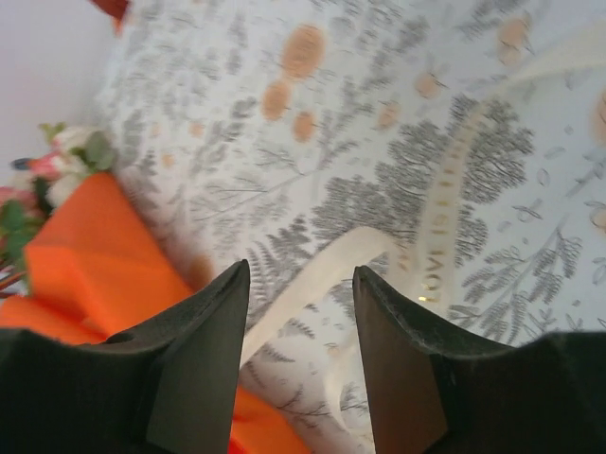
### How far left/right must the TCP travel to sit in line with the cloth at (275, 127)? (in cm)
left 2.3 cm

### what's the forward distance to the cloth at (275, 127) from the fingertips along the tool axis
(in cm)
16.6 cm

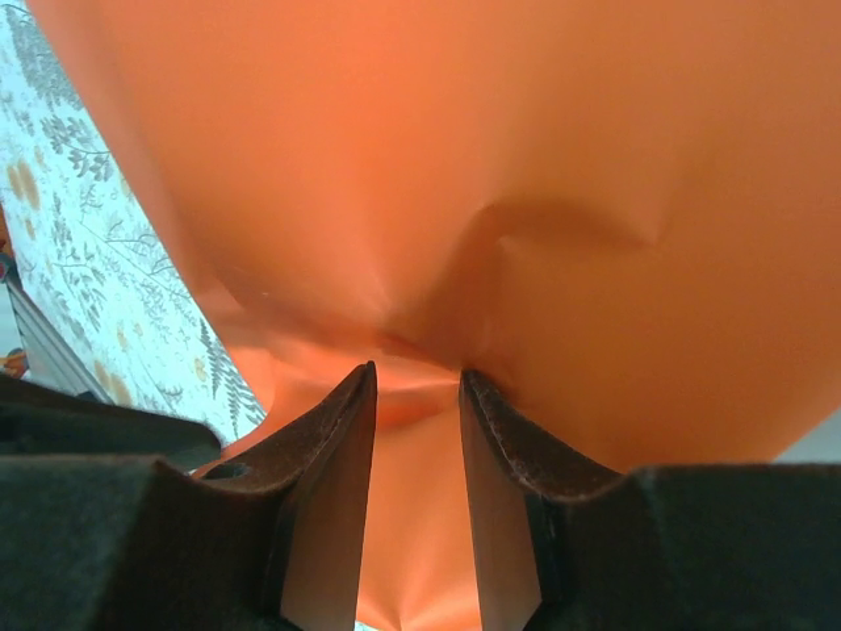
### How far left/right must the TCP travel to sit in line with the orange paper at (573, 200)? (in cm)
right 3.2 cm

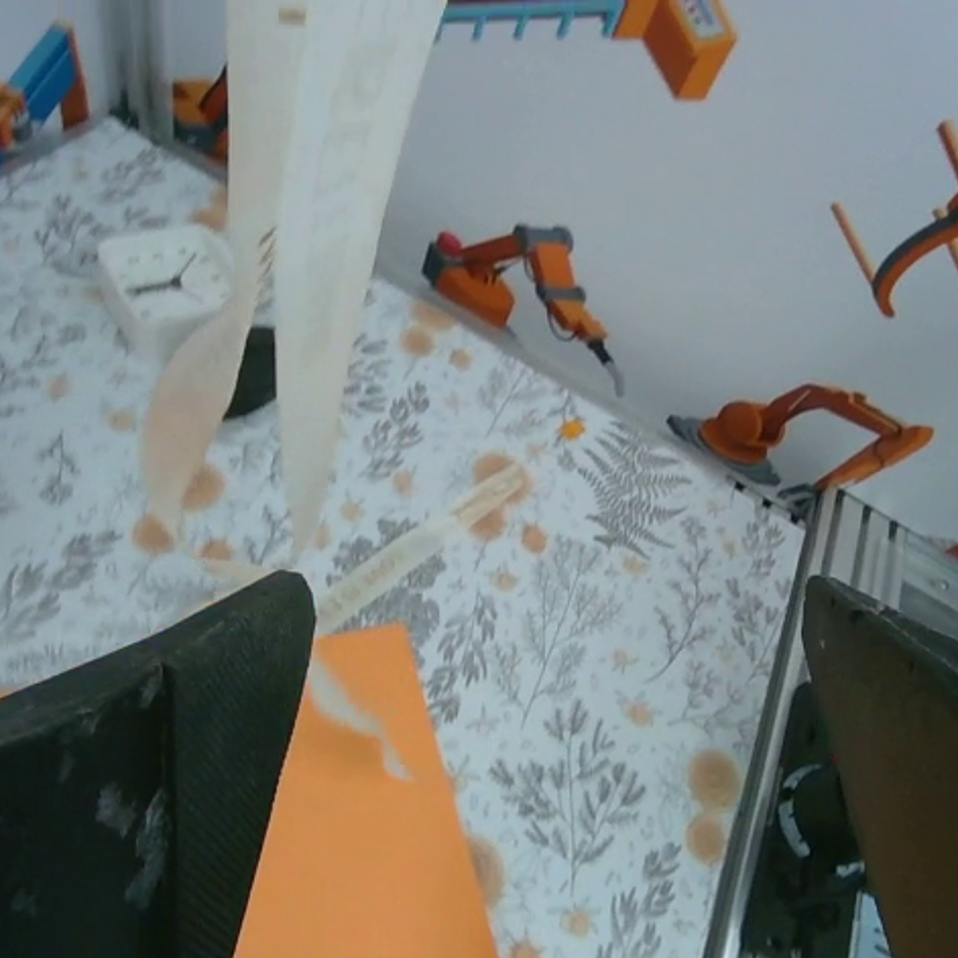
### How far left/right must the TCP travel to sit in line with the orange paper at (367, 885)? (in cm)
left 10.1 cm

